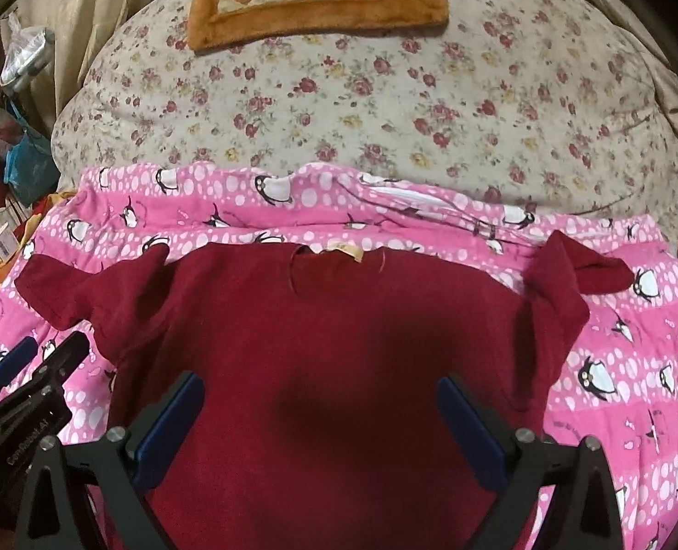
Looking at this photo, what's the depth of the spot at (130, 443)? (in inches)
2.1in
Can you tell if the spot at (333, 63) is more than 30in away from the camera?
no
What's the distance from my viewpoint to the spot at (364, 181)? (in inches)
13.0in
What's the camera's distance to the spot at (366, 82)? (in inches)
12.6in
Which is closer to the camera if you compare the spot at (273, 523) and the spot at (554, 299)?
the spot at (273, 523)
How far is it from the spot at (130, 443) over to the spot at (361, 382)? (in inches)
6.6in
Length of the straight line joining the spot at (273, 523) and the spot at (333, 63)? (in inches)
19.3in
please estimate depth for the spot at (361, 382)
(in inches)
7.9in
